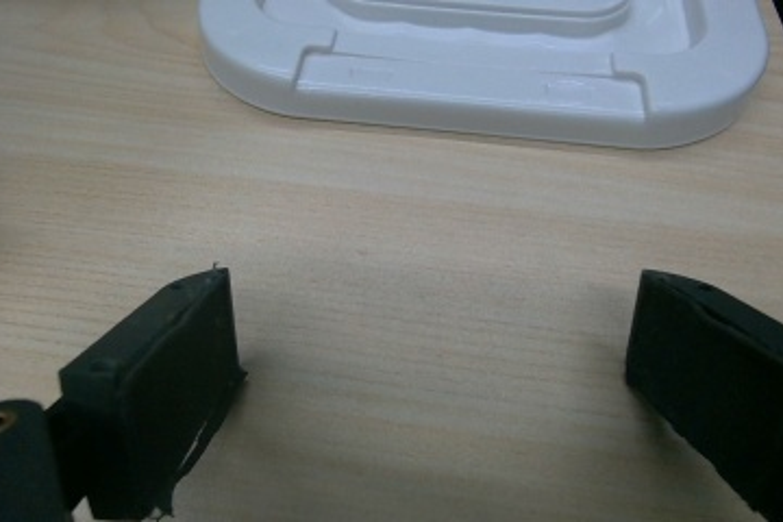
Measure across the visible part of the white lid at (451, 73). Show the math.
Physical size ≈ 14.9 cm
Edge pixels: (214, 73), (760, 73)
Size in pixels = 760 − 214 = 546 px
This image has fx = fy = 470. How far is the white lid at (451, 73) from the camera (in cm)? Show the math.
Distance from the camera = focal length × physical size / size in pixels = 470 × 14.9 / 546 = 12.8 cm
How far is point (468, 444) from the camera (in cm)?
9.2
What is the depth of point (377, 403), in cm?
9.6
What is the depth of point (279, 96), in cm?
12.9
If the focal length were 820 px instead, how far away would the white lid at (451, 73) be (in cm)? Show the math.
Distance from the camera = focal length × physical size / size in pixels = 820 × 14.9 / 546 = 22.4 cm
